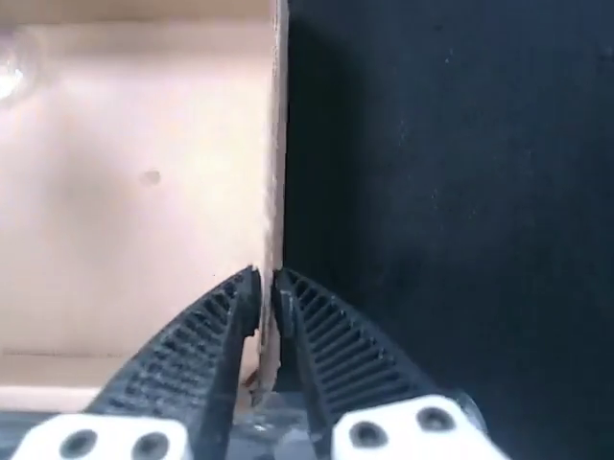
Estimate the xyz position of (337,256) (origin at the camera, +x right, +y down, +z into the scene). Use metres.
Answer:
(0.014, 0.011, 0.162)

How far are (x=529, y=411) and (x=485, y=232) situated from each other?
0.063 meters

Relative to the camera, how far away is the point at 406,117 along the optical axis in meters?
0.168

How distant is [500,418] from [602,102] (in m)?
0.122

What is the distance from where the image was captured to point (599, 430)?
14.6 centimetres

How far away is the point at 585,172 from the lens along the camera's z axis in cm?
15.7

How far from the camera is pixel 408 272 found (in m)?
0.158

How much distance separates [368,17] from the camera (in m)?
0.179

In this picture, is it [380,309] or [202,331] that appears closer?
[202,331]

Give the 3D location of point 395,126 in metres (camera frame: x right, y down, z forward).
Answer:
(0.037, -0.039, 0.168)

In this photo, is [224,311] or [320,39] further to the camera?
[320,39]

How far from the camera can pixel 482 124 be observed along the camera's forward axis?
0.164 m

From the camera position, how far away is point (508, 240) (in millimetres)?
156

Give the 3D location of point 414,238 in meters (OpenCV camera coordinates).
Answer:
(0.042, 0.004, 0.159)

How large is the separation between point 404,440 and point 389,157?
0.370 feet

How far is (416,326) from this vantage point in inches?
6.13

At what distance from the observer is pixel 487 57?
0.170 m

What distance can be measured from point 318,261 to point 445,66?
9.0 cm
